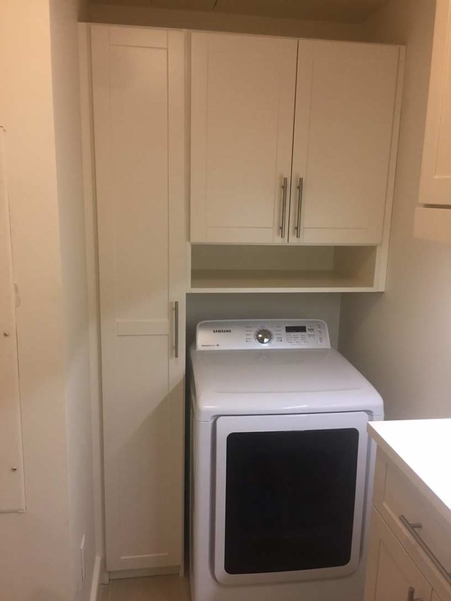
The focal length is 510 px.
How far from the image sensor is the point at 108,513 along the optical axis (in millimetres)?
2119

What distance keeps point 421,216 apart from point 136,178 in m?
1.03

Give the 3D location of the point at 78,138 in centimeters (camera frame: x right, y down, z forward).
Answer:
(-51, -56, 176)

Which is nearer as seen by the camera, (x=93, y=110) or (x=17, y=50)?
(x=17, y=50)

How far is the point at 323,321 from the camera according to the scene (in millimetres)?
2326

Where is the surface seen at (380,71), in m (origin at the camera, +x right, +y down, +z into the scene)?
(0.59, -0.86, 1.91)

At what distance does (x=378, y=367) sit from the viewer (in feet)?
7.06

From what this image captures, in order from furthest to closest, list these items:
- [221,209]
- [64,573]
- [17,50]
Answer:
[221,209]
[64,573]
[17,50]

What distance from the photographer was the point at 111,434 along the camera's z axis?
6.75 ft

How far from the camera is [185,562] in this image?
230 cm

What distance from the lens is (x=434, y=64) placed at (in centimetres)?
126

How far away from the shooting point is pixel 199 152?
6.14 feet

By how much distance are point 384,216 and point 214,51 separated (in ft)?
2.96

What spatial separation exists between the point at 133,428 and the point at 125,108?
48.7 inches

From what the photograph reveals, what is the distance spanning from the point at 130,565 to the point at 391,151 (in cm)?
203

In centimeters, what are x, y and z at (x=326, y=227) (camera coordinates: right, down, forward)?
(40, -29, 200)

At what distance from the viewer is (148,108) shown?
1.82 meters

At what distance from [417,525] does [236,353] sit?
3.65 feet

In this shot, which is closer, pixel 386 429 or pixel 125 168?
pixel 386 429

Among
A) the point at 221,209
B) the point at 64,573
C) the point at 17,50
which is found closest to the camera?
the point at 17,50

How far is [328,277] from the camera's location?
7.64ft

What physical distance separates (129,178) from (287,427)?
3.47 ft
